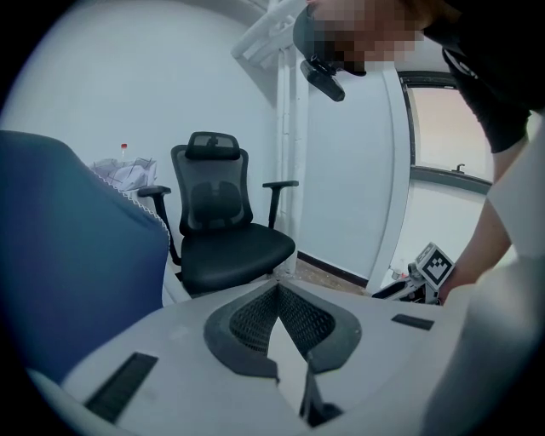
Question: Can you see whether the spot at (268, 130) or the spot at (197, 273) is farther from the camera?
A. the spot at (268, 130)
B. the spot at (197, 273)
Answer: A.

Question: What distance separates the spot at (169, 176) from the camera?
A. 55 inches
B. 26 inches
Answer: B.

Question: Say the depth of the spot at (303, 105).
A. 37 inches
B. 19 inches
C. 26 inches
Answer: C.

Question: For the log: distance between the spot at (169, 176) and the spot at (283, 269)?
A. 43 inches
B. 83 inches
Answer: A.

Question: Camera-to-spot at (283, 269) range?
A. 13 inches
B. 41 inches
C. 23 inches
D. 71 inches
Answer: B.

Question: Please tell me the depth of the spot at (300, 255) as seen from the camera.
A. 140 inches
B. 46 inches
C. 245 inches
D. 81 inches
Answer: B.

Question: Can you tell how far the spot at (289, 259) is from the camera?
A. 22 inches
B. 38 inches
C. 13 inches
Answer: B.

